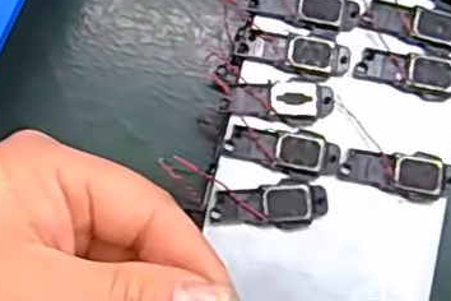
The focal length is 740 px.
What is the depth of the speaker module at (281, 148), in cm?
25.7
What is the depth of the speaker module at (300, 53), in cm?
26.5
